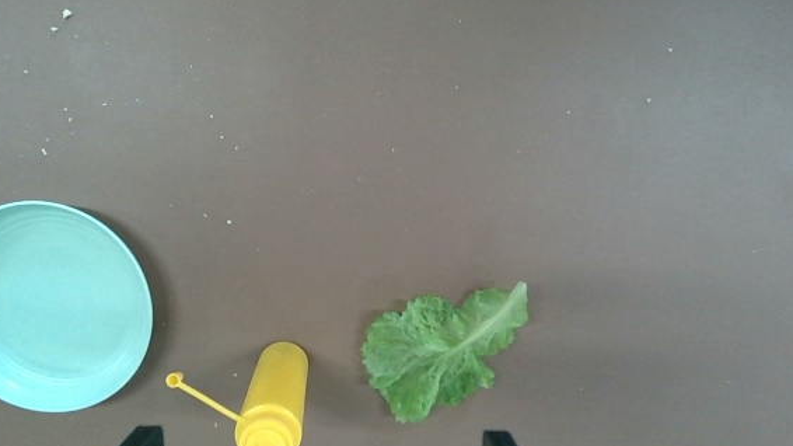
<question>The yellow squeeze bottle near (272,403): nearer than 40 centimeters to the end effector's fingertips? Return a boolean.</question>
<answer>true</answer>
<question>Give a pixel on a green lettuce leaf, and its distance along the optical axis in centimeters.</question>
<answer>(444,352), 50.3 centimeters</answer>
